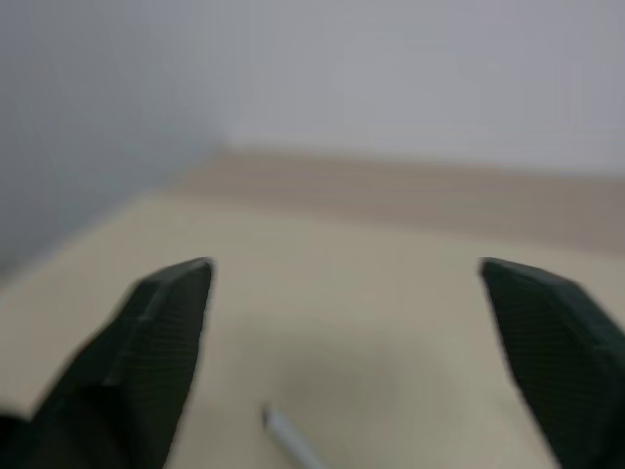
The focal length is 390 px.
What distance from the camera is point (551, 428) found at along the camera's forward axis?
72 millimetres

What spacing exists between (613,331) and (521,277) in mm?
21

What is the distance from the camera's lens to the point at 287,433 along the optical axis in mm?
212

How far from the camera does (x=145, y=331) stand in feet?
0.21

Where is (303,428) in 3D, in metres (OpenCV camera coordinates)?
(-0.006, 0.107, 0.214)

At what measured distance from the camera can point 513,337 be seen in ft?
0.28

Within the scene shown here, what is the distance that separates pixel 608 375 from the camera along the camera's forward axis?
58 mm

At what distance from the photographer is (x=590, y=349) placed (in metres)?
0.06

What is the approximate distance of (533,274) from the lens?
0.268 ft

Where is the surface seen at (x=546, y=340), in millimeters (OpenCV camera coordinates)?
(45, 20, 73)

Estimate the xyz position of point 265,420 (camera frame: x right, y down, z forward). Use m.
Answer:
(-0.027, 0.104, 0.216)

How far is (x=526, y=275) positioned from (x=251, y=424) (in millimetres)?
183

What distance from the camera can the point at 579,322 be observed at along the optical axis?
0.07 meters

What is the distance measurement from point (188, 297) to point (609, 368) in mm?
77

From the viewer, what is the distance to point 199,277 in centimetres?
9.1
